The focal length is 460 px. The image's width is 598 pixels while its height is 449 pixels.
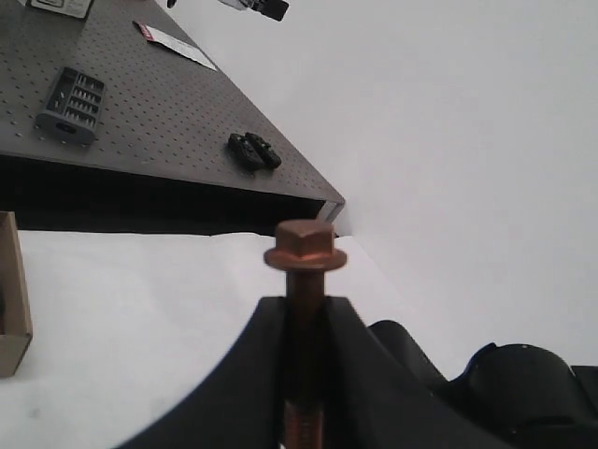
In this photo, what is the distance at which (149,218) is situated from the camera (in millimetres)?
673

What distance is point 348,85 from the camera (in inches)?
39.99

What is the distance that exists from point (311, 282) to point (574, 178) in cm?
73.4

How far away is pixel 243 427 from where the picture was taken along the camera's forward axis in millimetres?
64

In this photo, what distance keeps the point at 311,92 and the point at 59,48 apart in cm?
52.7

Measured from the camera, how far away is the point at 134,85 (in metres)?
0.866

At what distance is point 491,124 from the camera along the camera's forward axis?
0.800 m

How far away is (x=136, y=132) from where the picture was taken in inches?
28.23

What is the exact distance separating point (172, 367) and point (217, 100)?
73.3 centimetres

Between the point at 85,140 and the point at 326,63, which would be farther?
the point at 326,63

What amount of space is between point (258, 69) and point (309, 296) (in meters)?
1.182

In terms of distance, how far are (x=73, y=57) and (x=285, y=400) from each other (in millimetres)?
853

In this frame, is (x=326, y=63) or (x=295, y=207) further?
(x=326, y=63)

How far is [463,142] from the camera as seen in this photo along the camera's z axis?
833 millimetres

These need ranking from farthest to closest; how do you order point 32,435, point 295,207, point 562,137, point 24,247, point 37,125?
point 295,207
point 562,137
point 37,125
point 24,247
point 32,435

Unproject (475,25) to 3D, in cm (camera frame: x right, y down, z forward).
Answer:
(31.0, -31.7, 82.3)

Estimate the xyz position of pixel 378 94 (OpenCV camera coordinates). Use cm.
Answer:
(16.4, -23.0, 96.0)

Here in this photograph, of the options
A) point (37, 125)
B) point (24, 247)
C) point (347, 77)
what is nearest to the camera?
point (24, 247)

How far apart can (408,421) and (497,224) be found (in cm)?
79.0

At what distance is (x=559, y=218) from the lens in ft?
2.375

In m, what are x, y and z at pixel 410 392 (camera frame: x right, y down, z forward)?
(0.018, 0.030, 0.074)

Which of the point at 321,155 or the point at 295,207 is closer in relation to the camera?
the point at 295,207

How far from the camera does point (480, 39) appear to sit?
816 mm
